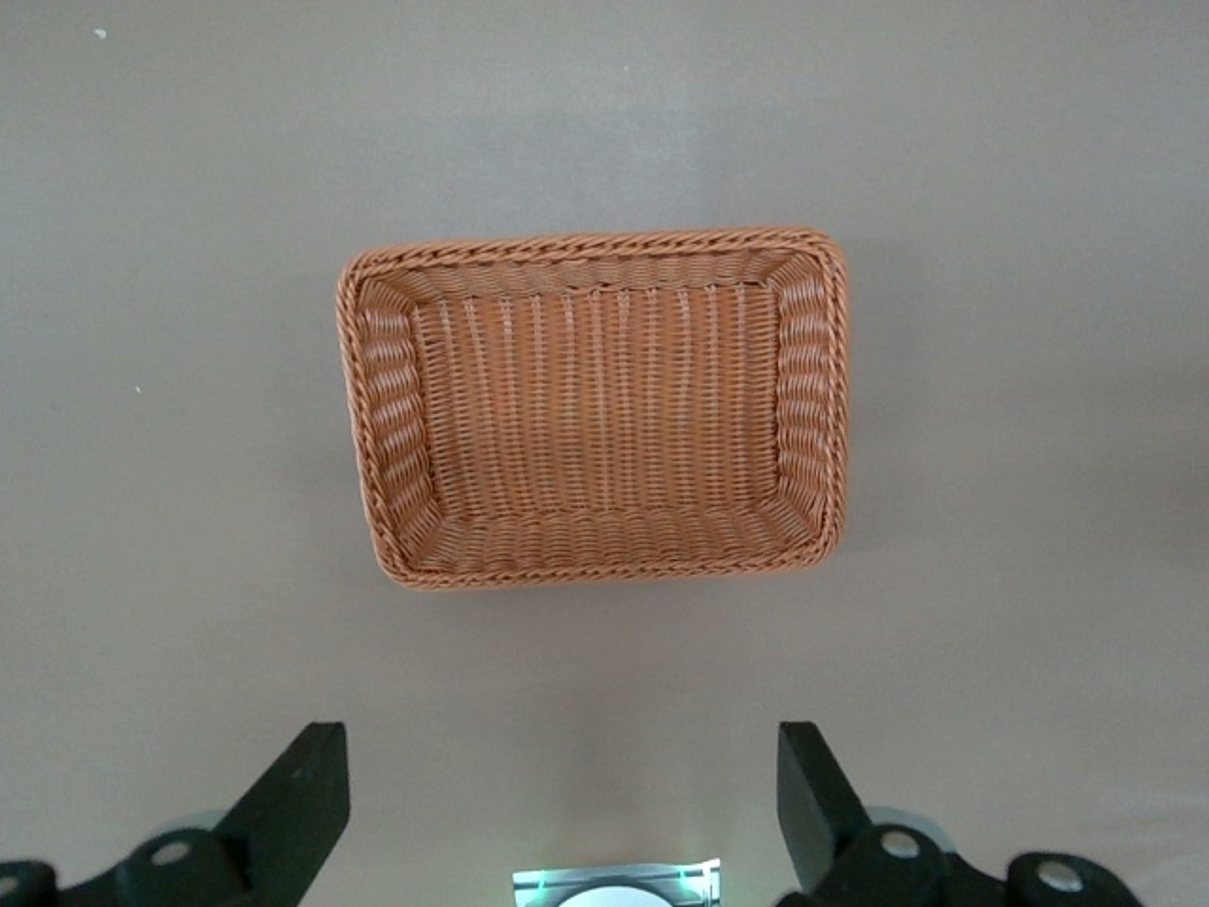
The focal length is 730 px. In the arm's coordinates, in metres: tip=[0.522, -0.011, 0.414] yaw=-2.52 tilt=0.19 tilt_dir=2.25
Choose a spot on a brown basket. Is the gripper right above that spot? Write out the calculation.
Brown basket: at (580, 407)
Spot straight below the gripper: (589, 393)
Gap right in the picture ≈ -0.007 m
Gap up in the picture ≈ -0.011 m
Picture right, in the arm's axes = (cos(yaw), sin(yaw)) = (cos(-2.52), sin(-2.52)) = (-0.813, -0.582)
Picture up, in the arm's axes = (-sin(yaw), cos(yaw)) = (0.582, -0.813)
Move = gap right * picture right + gap up * picture up = -0.007 * (-0.813, -0.582) + (-0.011) * (0.582, -0.813) = (-0.001, 0.013) m
Goal = tip + move = (0.522, -0.011) + (-0.001, 0.013) = (0.521, 0.002) m
Distance to move = sqrt((-0.001)^2 + 0.013^2) = 0.013 m
Lined up (within 0.02 m)? 0.013 < 0.02, so yes
